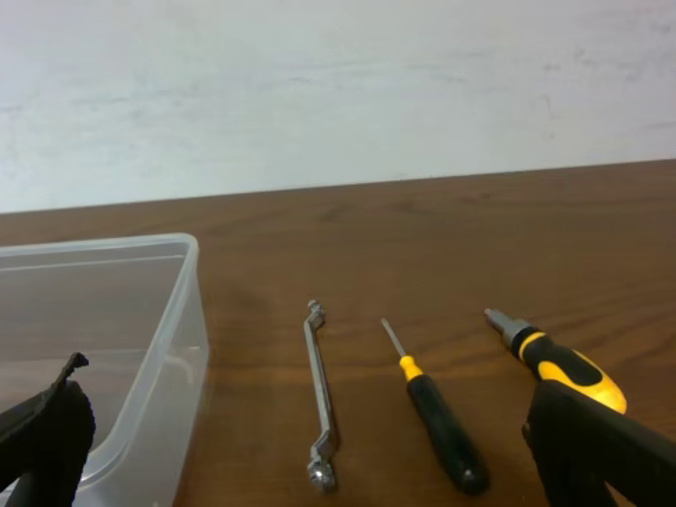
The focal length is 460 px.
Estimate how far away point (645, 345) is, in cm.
32.1
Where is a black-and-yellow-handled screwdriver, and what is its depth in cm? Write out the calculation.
Position in the image: (552, 359)
Opposite edges: (494, 327), (626, 404)
Size in the image = √((626 - 494)² + (404 - 327)²) = 153 px
Actual size ≈ 10.1 cm
Depth = focal length × actual size / size in the image = 460 × 10.1 / 153 = 30.4 cm
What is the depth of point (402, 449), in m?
0.271
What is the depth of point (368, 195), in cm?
58.6
